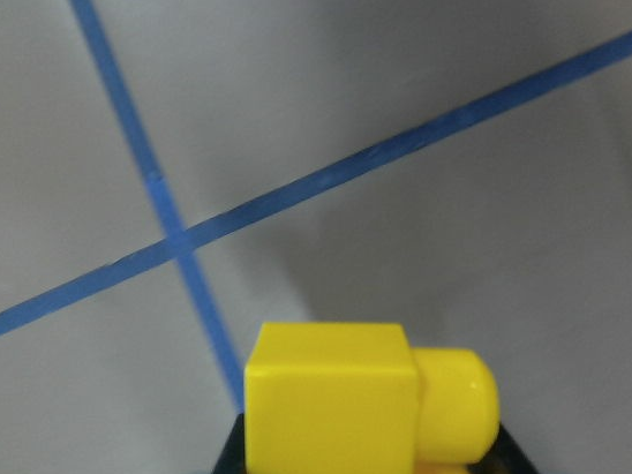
how far away is the spot at pixel (442,231) from the spot at pixel (611,58)
[cm]
About 10.8 centimetres.
Please tell me the depth of the spot at pixel (102,92) as seen from the camera. [cm]
About 25.0 centimetres.
Quick one: depth of the spot at pixel (570,47)? [cm]
About 23.8 centimetres.
